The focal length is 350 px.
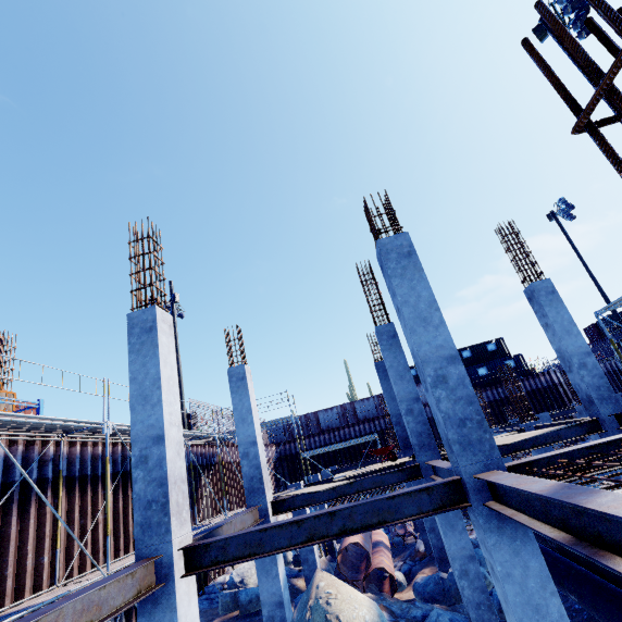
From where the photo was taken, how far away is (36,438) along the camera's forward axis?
9879 millimetres

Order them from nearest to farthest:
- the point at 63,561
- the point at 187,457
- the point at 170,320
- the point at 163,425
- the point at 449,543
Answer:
the point at 163,425
the point at 170,320
the point at 449,543
the point at 63,561
the point at 187,457

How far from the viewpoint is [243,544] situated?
207 inches

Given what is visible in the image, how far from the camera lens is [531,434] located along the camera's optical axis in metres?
9.15

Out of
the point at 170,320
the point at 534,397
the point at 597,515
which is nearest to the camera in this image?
the point at 597,515

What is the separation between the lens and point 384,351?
10737mm

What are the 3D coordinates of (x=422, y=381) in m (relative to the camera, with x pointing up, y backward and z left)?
(-1.20, -5.88, -1.90)

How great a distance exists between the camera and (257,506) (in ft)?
31.4

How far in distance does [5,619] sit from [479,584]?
10325 millimetres

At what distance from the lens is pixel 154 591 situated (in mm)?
4764

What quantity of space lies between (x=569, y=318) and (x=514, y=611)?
339 inches

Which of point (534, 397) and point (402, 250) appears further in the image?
point (534, 397)

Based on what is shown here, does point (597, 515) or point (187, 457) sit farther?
point (187, 457)

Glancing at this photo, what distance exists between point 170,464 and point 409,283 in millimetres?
5058

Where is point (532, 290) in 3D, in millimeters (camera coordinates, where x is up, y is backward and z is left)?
(614, -10784, -6931)

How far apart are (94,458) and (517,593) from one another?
12.7 meters

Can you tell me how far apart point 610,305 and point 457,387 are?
10.0 m

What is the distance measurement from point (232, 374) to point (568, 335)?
10227mm

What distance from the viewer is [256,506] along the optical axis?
966 cm

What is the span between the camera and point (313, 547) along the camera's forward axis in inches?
528

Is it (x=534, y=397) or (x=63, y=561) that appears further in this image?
(x=534, y=397)

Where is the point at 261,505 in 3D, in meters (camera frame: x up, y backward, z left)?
(-5.44, -9.65, 1.38)

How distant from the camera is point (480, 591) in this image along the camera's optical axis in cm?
821
